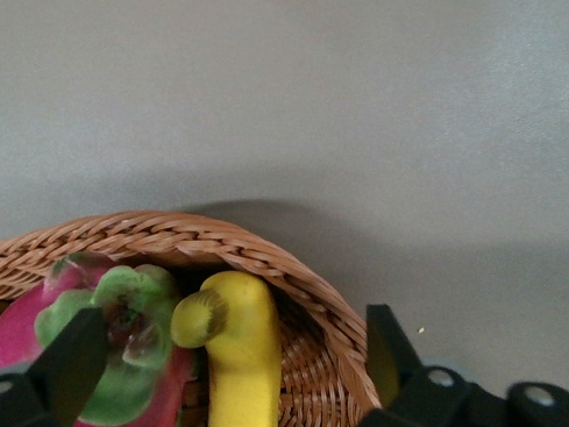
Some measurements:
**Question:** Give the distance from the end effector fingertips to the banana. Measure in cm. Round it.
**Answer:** 3 centimeters

